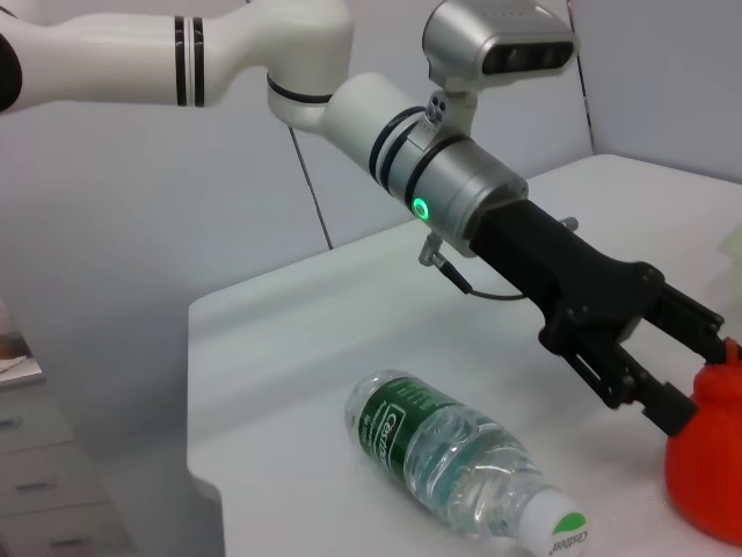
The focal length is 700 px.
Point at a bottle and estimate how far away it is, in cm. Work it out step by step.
Pixel: (464, 458)
Edges: (430, 513), (502, 427)
Apparent span = √((502 - 430)² + (513 - 427)²) = 112 px
Physical span ≈ 6.4 cm
Depth = focal length × physical span / apparent span = 700 × 6.4 / 112 = 40.0 cm
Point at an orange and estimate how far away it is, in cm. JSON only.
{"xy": [713, 465], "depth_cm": 33.2}
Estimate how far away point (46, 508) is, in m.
1.746
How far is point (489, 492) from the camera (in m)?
0.361
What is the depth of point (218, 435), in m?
0.576
